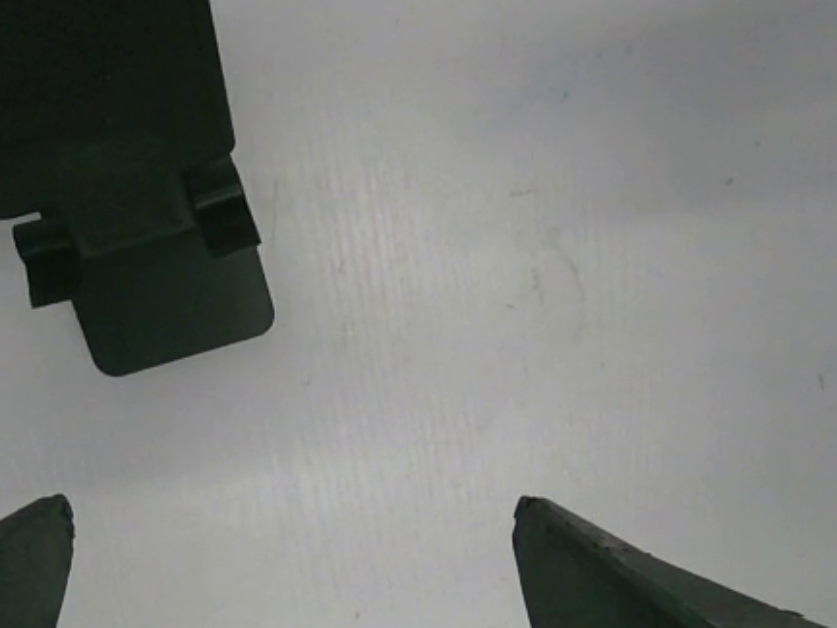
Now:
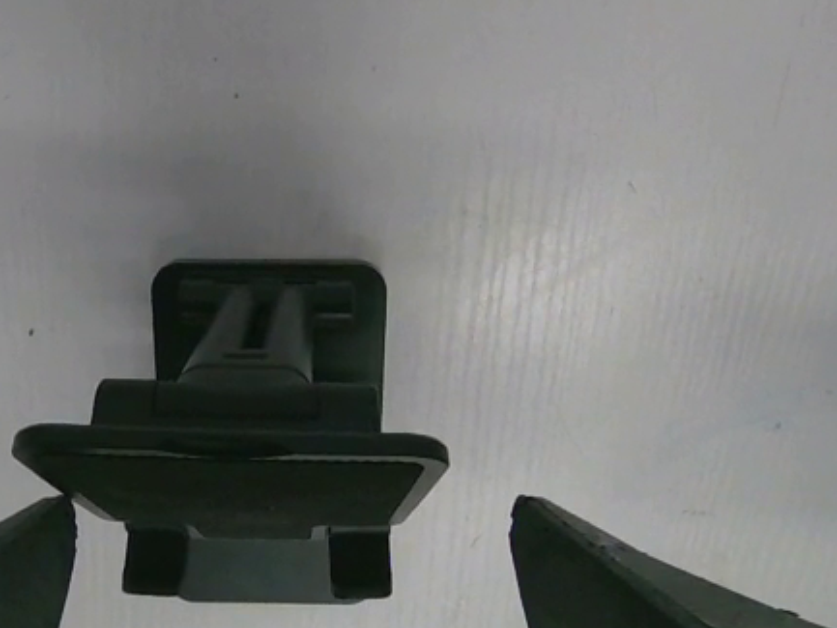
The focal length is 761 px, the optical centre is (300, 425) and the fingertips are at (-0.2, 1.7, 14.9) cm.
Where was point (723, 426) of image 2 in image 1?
[525, 97]
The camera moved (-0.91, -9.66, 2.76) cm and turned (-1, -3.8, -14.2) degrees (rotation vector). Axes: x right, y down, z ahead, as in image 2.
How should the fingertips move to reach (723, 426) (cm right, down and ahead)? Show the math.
Match in image 1: (525, 97)
Lens distortion: small
Without the rotation = (525, 97) rotated by (1, 3.8, 14.2) degrees = (661, 147)
Shift in y = 147 - 426 = -279 px
Pixels from centre = 147 - 425 = -278 px
Depth = (focal length · move down - pixels from centre · move ahead) / shift = (761 · (-9.66) - (-278) · 2.76) / (-279) = (-7351.26 - (-767.28)) / (-279) = -6583.98 / (-279) = 23.6 cm
Right of the camera ≈ 13.3 cm
Down from the camera ≈ 0.0 cm
From the fingertips = (right, down, depth) - fingertips = (13.3, 0.0, 23.6) - (-0.2, 1.7, 14.9) = (13.5, -1.7, 8.7) cm
Between the fingers? no
